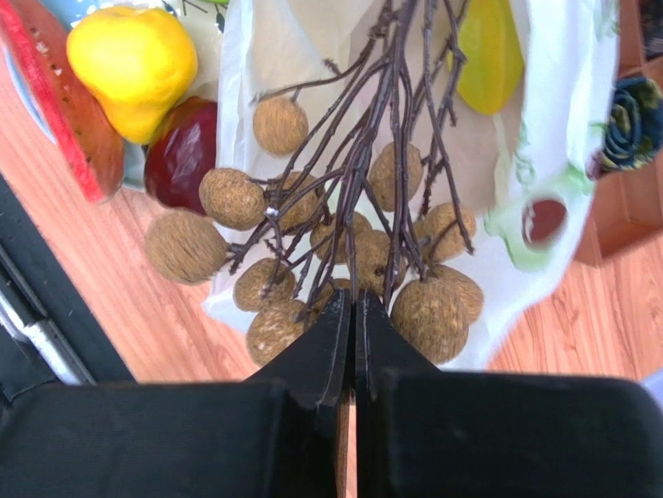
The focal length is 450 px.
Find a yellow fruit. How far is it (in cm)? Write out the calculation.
Position in the image: (132, 56)
Edge pixels: (94, 95), (184, 30)
Apparent size = √((184 - 94)² + (95 - 30)²) = 111 px
Actual size ≈ 7.3 cm
Depth = focal length × actual size / apparent size = 450 × 7.3 / 111 = 29.6 cm
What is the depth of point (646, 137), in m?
0.413
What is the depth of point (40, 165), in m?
0.332
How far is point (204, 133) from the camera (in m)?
0.294
